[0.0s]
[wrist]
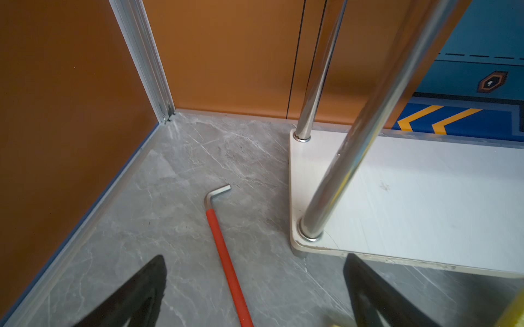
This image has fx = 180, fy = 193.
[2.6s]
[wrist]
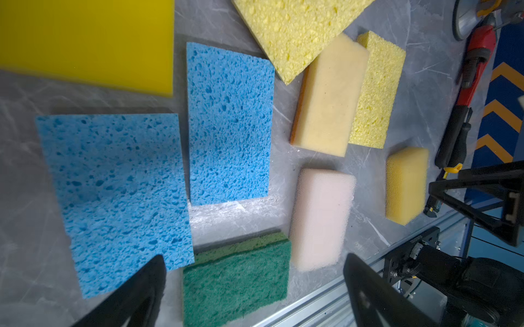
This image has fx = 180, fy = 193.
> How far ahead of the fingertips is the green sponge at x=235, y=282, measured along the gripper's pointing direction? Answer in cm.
Around 5.0 centimetres forward.
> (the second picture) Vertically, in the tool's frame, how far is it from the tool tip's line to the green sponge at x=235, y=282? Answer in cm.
Looks like 9.5 centimetres down.
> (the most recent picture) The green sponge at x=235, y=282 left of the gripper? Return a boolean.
True
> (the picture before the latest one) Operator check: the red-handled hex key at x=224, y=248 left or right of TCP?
Easy: left.
